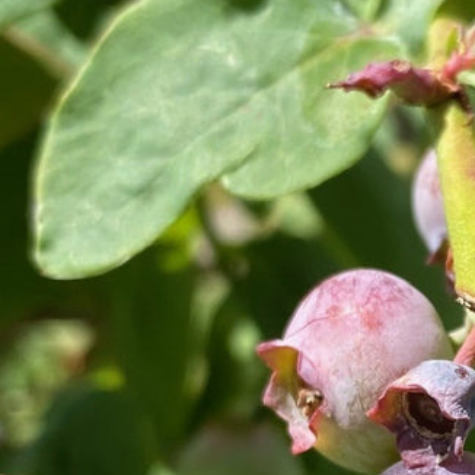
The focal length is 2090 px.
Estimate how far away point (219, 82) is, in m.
0.151
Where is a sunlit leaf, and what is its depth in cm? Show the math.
Pixel: (200, 110)
Edges: (34, 214), (351, 13)
Apparent size = sqrt((351 - 34)^2 + (214 - 13)^2) = 375 px
Physical size ≈ 2.7 cm
Depth = focal length * physical size / apparent size = 2090 * 2.7 / 375 = 15.0 cm
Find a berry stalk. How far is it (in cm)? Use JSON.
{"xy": [471, 219], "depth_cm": 13.1}
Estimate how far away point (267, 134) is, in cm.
15.0
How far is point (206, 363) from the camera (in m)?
0.218
